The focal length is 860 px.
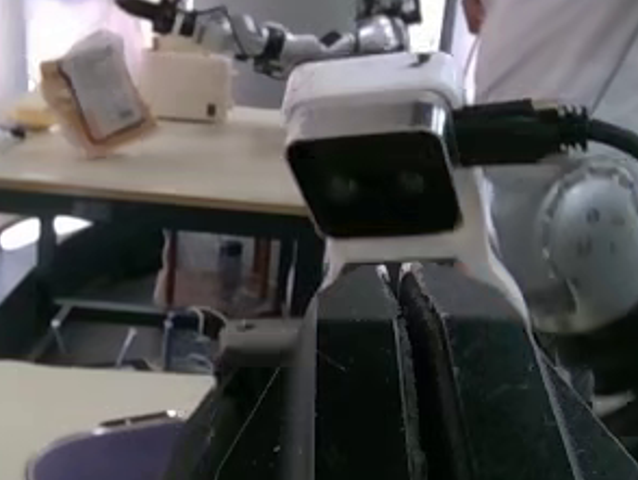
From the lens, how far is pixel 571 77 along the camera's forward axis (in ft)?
3.40

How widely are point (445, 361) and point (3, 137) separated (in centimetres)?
152.0

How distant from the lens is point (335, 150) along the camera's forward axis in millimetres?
218

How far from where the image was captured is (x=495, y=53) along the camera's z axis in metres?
1.09

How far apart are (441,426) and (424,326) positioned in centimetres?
1.2

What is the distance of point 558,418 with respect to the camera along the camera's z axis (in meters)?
0.07

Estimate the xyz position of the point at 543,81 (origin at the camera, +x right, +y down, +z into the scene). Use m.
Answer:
(0.278, -0.196, 1.053)

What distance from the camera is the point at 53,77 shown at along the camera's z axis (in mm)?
1344

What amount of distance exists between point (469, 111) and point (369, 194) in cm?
3.4

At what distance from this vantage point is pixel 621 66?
101.9 centimetres

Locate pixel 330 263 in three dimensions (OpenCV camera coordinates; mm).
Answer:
(3, 7, 245)

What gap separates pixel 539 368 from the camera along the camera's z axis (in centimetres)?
7.2

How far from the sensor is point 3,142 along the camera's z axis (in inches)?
57.60

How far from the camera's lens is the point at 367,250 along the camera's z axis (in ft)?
0.78

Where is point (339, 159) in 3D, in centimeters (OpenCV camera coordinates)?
(0.5, -2.1, 22.0)
